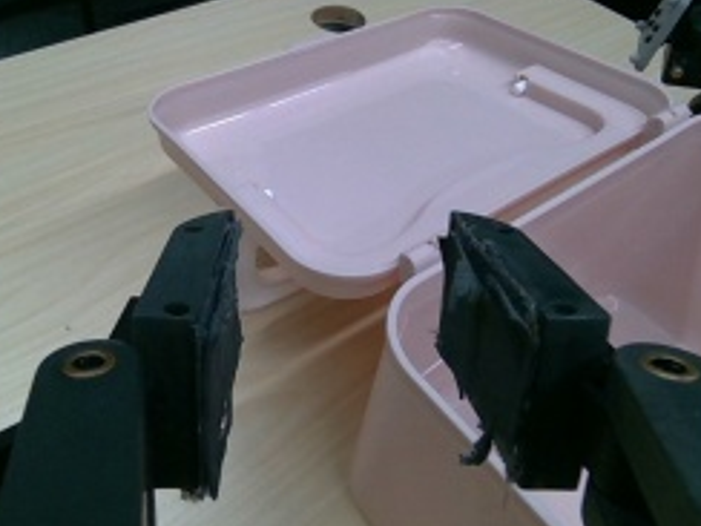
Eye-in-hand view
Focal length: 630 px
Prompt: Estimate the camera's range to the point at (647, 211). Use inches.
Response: 12.1

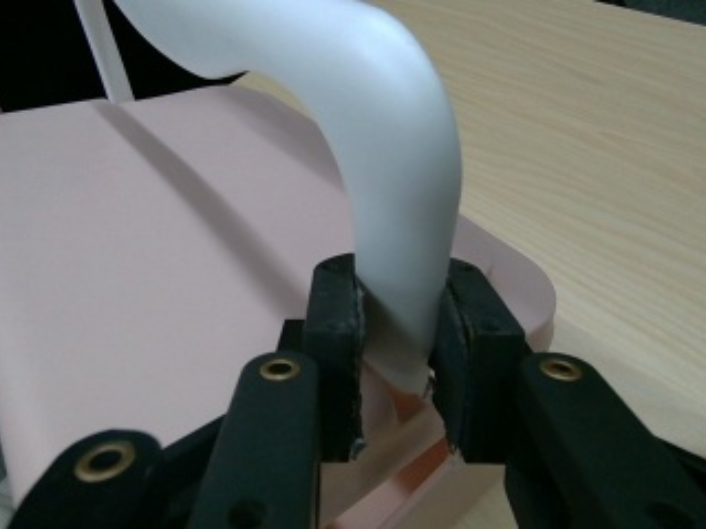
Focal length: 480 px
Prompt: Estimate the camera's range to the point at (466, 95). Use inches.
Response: 17.9

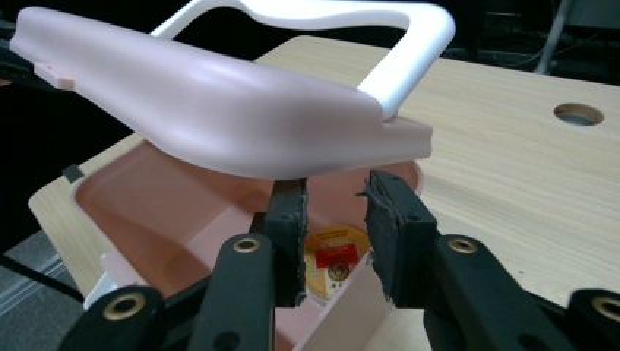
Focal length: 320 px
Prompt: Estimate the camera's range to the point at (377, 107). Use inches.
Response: 4.2

